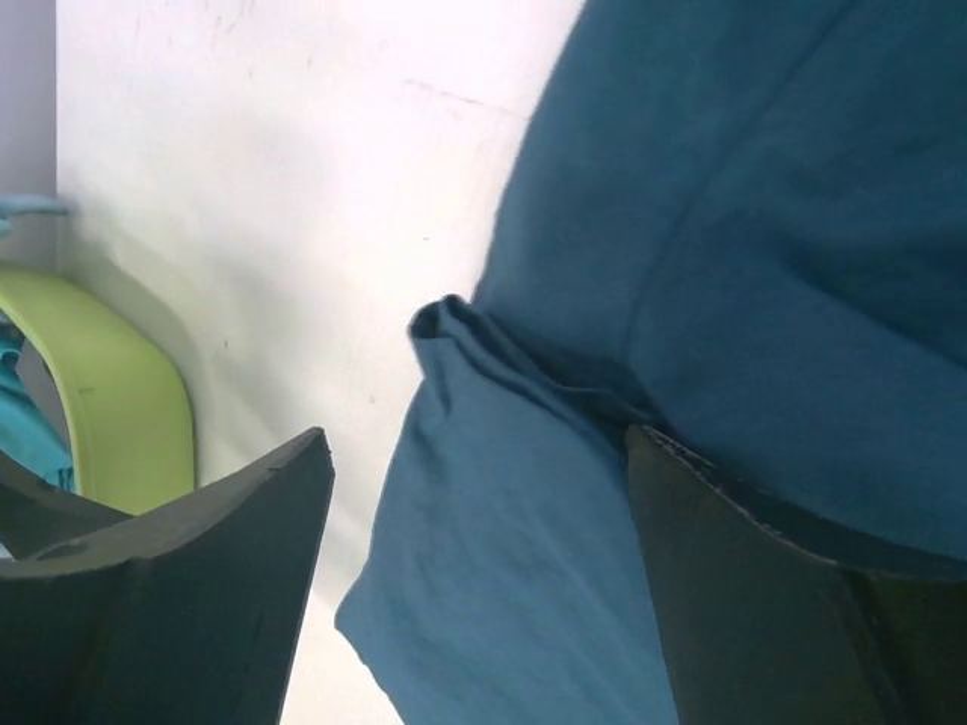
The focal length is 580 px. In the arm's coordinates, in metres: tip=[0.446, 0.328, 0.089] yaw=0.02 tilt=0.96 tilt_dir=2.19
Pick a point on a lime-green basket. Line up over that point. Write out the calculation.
Lime-green basket: at (129, 408)
Where the gripper would land: (545, 418)
Error right in the picture: about -0.296 m
Error up in the picture: about -0.033 m
Picture right, in the arm's axes = (cos(yaw), sin(yaw)) = (cos(0.02), sin(0.02)) = (1.000, 0.020)
Picture up, in the arm's axes = (-sin(yaw), cos(yaw)) = (-0.020, 1.000)
Move = error right * picture right + error up * picture up = -0.296 * (1.000, 0.020) + (-0.033) * (-0.020, 1.000) = (-0.295, -0.039) m
New position = tip + move = (0.446, 0.328) + (-0.295, -0.039) = (0.151, 0.289) m
Distance to move = sqrt((-0.295)^2 + (-0.039)^2) = 0.298 m
Already lined up (within 0.02 m)? 0.298 >= 0.02, so no
